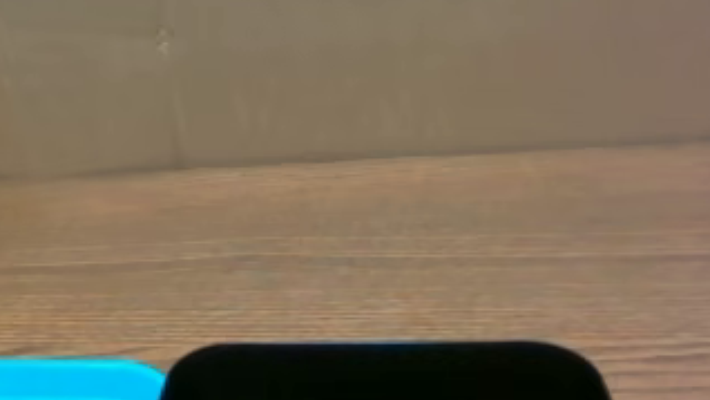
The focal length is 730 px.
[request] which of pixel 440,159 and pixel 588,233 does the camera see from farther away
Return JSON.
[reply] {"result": "pixel 440,159"}
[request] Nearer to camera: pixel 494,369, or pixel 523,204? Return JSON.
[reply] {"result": "pixel 494,369"}
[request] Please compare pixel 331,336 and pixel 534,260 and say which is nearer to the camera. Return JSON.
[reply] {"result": "pixel 331,336"}
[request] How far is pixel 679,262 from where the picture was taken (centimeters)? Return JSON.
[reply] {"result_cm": 47.3}
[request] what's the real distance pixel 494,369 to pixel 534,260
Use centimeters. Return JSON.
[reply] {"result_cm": 15.6}
